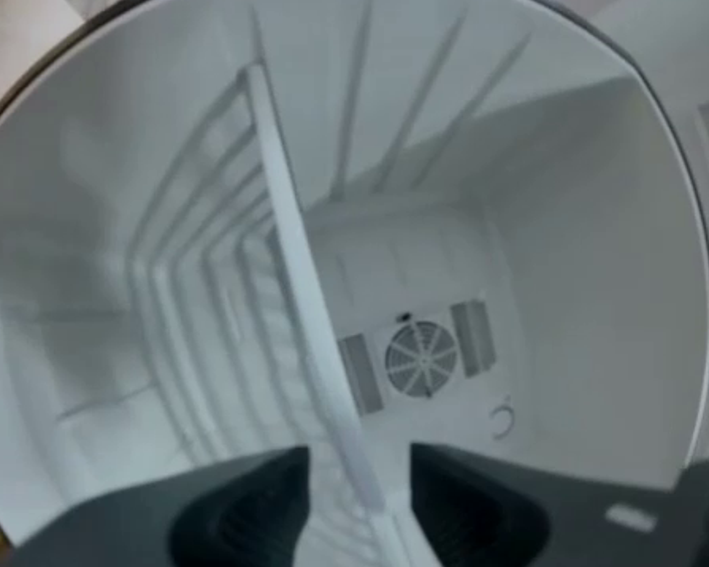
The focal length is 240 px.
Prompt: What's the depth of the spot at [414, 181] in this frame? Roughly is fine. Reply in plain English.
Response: Its depth is about 22cm.

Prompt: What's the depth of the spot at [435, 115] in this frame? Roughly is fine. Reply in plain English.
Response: Its depth is about 14cm.

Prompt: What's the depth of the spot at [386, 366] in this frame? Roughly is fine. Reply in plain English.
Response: Its depth is about 23cm.

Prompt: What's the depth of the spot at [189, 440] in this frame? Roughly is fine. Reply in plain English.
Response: Its depth is about 17cm.

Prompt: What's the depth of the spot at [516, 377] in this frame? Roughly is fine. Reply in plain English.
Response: Its depth is about 25cm.

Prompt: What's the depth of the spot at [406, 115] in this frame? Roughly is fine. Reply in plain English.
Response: Its depth is about 13cm.

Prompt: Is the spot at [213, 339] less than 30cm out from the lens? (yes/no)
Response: Yes

